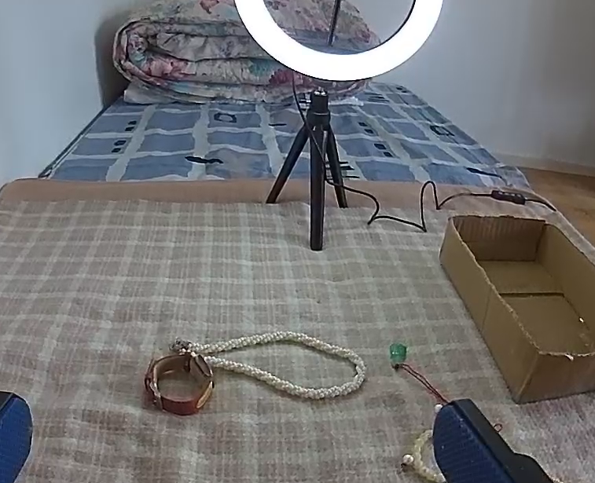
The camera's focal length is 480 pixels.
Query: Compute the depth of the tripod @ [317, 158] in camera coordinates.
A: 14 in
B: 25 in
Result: B: 25 in
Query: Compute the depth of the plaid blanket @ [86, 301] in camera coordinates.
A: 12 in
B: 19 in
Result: B: 19 in
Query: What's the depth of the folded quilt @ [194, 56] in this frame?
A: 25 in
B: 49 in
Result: B: 49 in
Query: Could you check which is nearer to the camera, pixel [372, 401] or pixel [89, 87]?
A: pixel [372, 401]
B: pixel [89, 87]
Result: A: pixel [372, 401]
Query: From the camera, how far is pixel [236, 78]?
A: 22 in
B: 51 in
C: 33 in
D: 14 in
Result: B: 51 in
